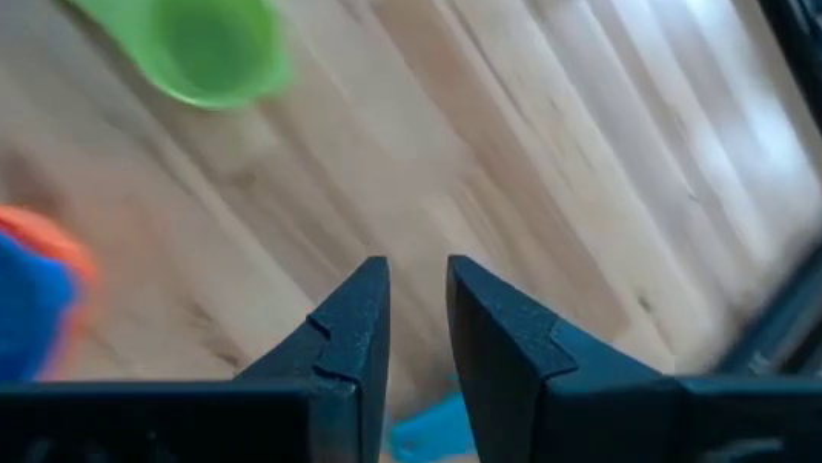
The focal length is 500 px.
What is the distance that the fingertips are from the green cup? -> about 20.2 centimeters
